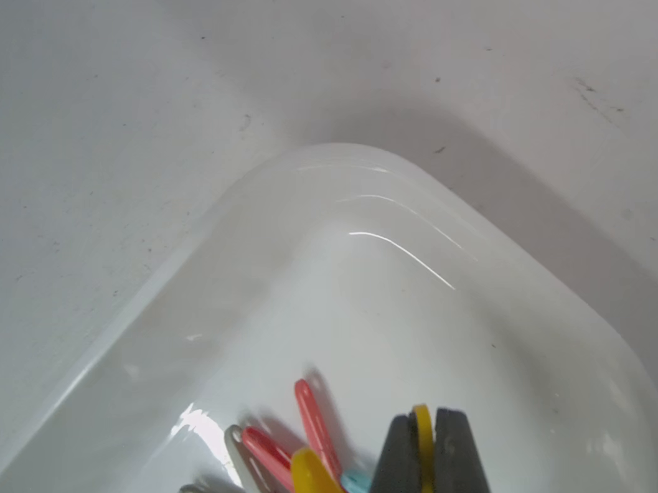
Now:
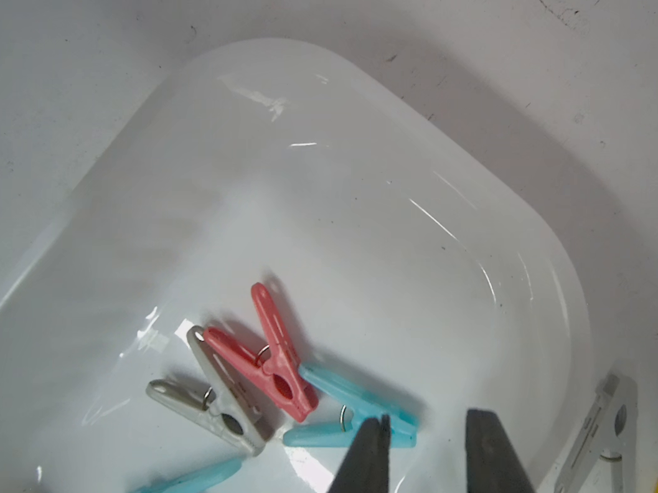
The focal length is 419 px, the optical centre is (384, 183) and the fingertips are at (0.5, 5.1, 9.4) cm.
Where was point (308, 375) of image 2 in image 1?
[350, 486]
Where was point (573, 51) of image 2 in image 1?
[618, 147]
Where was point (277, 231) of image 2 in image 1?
[322, 322]
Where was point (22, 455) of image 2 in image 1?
out of view
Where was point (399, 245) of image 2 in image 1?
[448, 341]
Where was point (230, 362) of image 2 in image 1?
[267, 468]
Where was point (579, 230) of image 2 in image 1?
[635, 329]
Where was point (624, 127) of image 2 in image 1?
out of view
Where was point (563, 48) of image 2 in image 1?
[608, 145]
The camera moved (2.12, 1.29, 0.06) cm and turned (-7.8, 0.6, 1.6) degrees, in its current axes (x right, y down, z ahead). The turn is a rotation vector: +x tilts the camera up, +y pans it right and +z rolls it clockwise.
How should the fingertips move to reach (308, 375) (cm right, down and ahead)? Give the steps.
Match in image 1: (350, 486)
Lens distortion: small
With the camera's turn undone = (350, 486) rotated by (7.8, -0.6, -1.6) degrees = (356, 407)
Parallax in x = 356 - 308 = 48 px
Pixels from centre = 356 - 384 = -28 px
Depth = (focal length × move right - pixels from centre × move ahead) / parallax = (419 × 2.12 - (-28) × 0.06) / 48 = (888.28 - (-1.68)) / 48 = 889.96 / 48 = 18.5 cm
Right of the camera ≈ -3.4 cm
Down from the camera ≈ 7.9 cm
From the fingertips = (right, down, depth) - fingertips = (-3.4, 7.9, 18.5) - (0.5, 5.1, 9.4) = (-3.9, 2.8, 9.1) cm
Between the fingers? no
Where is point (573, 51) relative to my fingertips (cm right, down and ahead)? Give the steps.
Match in image 1: (618, 147)
Lens distortion: small
With the camera's turn undone = (618, 147) rotated by (7.8, -0.6, -1.6) degrees = (616, 82)
Parallax in x = 616 - 573 = 43 px
Pixels from centre = 616 - 384 = 232 px
Depth = (focal length × move right - pixels from centre × move ahead) / parallax = (419 × 2.12 - 232 × 0.06) / 43 = (888.28 - 13.92) / 43 = 874.36 / 43 = 20.3 cm
Right of the camera ≈ 9.1 cm
Down from the camera ≈ -6.0 cm
From the fingertips = (right, down, depth) - fingertips = (9.1, -6.0, 20.3) - (0.5, 5.1, 9.4) = (8.6, -11.1, 10.9) cm
Between the fingers? no
